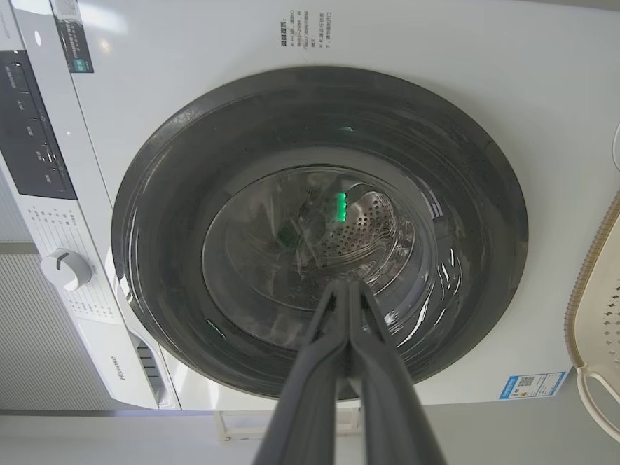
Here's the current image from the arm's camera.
Prompt: Estimate the camera's range to the knob at (67, 269). I need it in cm. Just the number.
Response: 42.1

Prompt: Please tell me whether the surface at (469, 393) or the surface at (454, 331) is farther from the camera.
Response: surface at (469, 393)

Prompt: What is the depth value of the door at (317, 231)? I need it in cm. Just the number.
Response: 45.1

Prompt: Estimate the distance from the camera to the surface at (207, 96). I need it in cm. Just the number.
Response: 29.3

Prompt: Figure out whether the surface at (314, 250) or the surface at (129, 63) is nearer the camera.
Response: surface at (129, 63)

Prompt: Now determine: the surface at (614, 321) or the surface at (462, 57), which is farther from the camera?
Response: surface at (614, 321)

Prompt: How far would I have to move to get from the surface at (462, 57) to the door at (317, 231) in a straight line? I need it in cm. Just the number.
Response: 25.3

